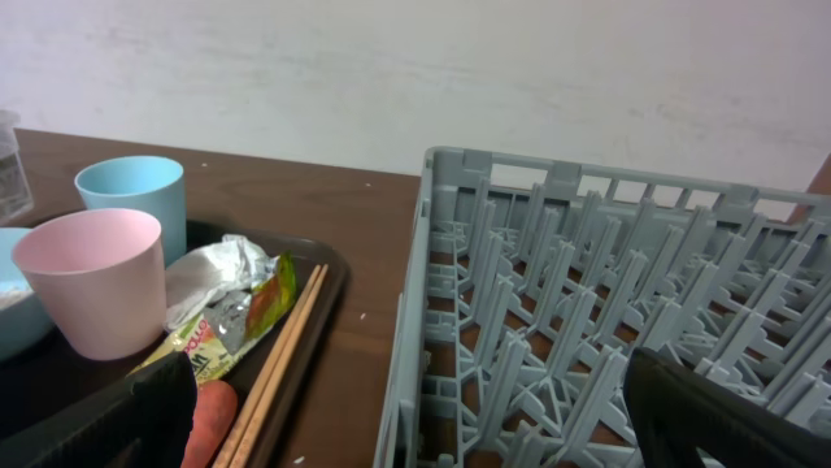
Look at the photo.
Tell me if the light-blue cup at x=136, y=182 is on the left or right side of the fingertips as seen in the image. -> Left
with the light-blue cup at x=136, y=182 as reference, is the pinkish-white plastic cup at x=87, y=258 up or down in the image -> Down
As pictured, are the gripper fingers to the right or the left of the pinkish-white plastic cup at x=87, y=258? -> Right
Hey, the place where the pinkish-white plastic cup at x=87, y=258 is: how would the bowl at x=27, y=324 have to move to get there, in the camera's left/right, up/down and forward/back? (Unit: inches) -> Right 1.2in; up 1.7in; forward 0.5in
